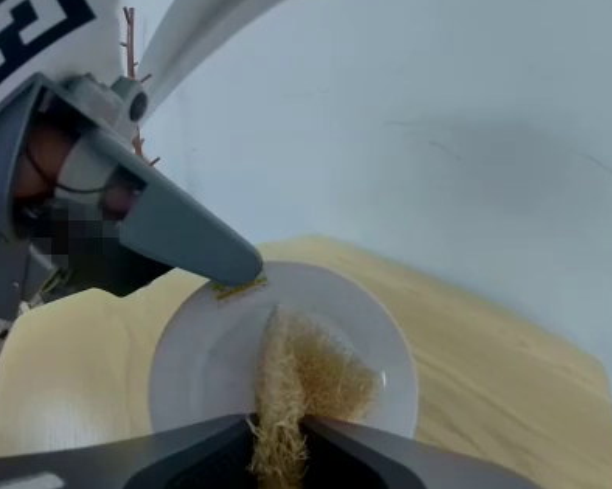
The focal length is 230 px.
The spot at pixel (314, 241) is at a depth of 49.8cm.
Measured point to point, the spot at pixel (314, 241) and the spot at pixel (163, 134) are 131.3cm apart.
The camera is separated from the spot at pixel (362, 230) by 46.4cm.
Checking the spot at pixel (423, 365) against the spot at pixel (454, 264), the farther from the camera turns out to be the spot at pixel (454, 264).
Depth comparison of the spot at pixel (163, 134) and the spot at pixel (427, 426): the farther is the spot at pixel (163, 134).
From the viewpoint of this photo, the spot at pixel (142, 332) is 20.0cm away.
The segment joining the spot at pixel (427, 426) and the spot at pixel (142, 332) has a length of 27.8cm.
